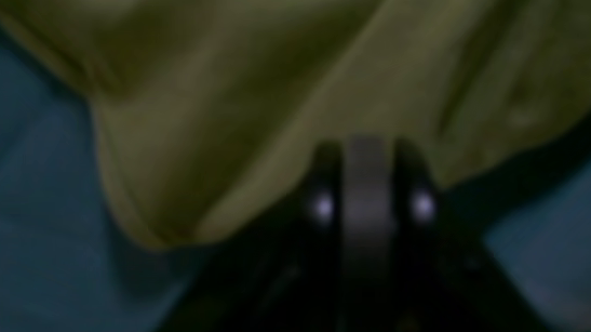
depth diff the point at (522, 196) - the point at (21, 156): -8.0 centimetres.
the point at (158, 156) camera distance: 17.4 centimetres.
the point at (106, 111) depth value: 19.5 centimetres.
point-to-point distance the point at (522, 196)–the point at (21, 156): 18.5 centimetres.
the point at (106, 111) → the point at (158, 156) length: 3.2 centimetres.
